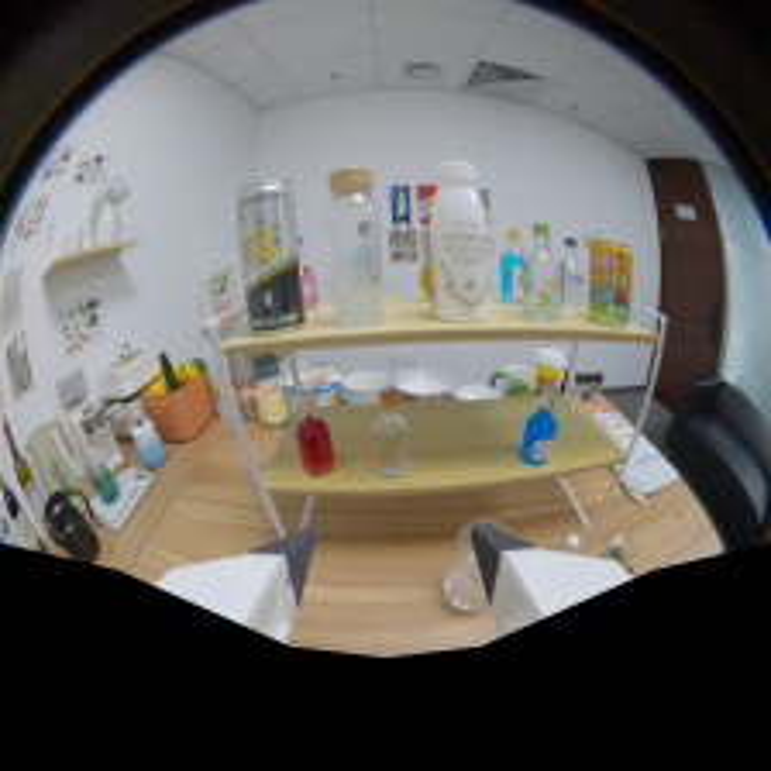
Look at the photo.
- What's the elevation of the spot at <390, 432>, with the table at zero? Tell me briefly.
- Relative to the table, the height of the spot at <390, 432> is 21.9 centimeters.
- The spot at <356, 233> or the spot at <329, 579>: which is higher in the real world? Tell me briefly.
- Of the spot at <356, 233> and the spot at <329, 579>, the spot at <356, 233> is higher.
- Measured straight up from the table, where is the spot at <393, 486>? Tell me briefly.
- Measured up from the table, the spot at <393, 486> is at 15.9 centimeters.
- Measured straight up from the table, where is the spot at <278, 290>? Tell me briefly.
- Measured up from the table, the spot at <278, 290> is at 36.9 centimeters.
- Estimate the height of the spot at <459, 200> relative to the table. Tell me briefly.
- Measured up from the table, the spot at <459, 200> is at 43.9 centimeters.
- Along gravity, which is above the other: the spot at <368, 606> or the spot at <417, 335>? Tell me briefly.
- Of the spot at <368, 606> and the spot at <417, 335>, the spot at <417, 335> is higher.
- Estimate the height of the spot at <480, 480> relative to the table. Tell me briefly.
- The spot at <480, 480> is 15.9 centimeters above the table.
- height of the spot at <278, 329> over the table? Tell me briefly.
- Measured up from the table, the spot at <278, 329> is at 33.4 centimeters.
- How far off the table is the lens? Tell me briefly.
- The camera is 38.9 centimeters above the table.
